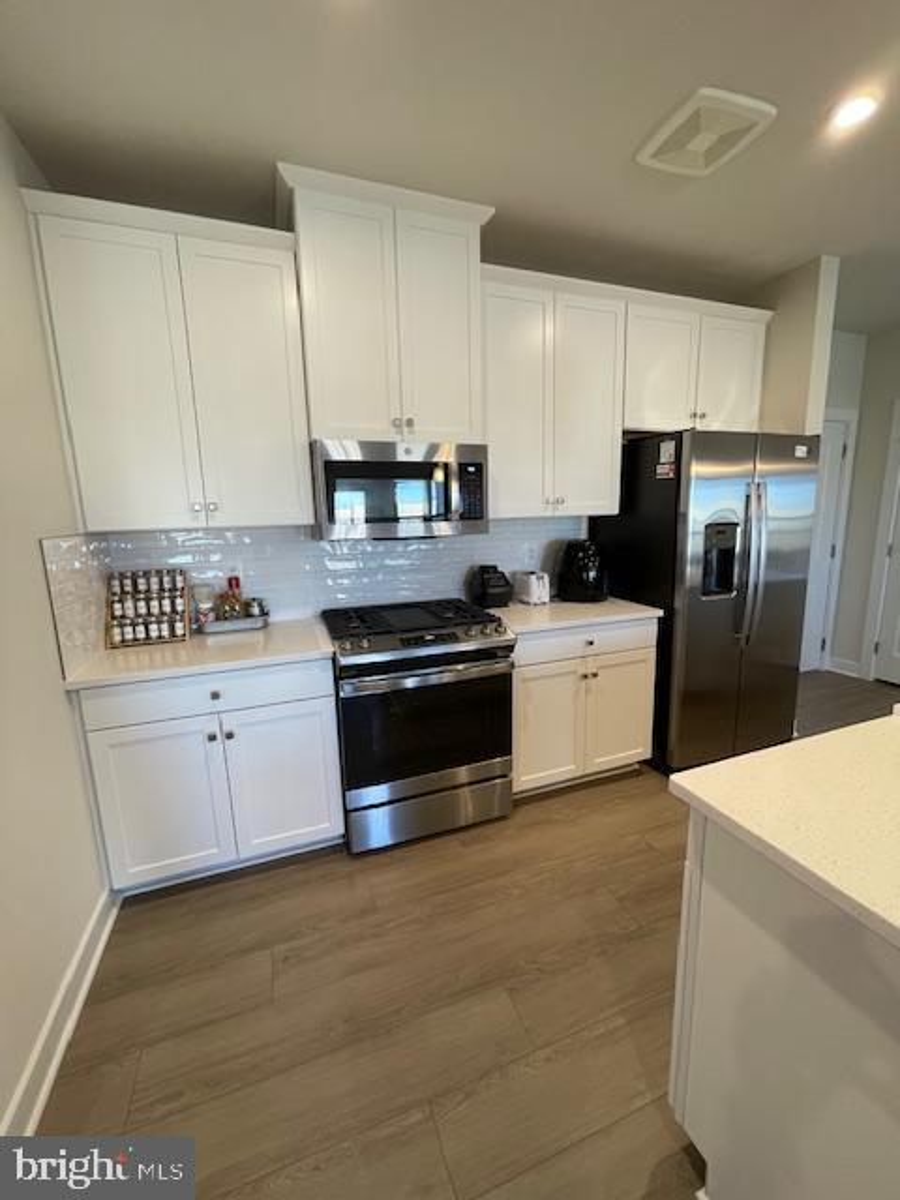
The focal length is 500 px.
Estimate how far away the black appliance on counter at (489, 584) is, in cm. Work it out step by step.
Opposite edges: (466, 586), (512, 587)
True size ≈ 24.5 cm
Apparent size = sqrt((512 - 466)^2 + (587 - 586)^2) = 46 px
Distance from the camera = focal length * true size / apparent size = 500 * 24.5 / 46 = 266.3 cm
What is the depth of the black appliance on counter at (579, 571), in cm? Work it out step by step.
Opposite edges: (582, 539), (582, 603)
True size ≈ 35.4 cm
Apparent size = 603 - 539 = 64 px
Distance from the camera = focal length * true size / apparent size = 500 * 35.4 / 64 = 276.6 cm
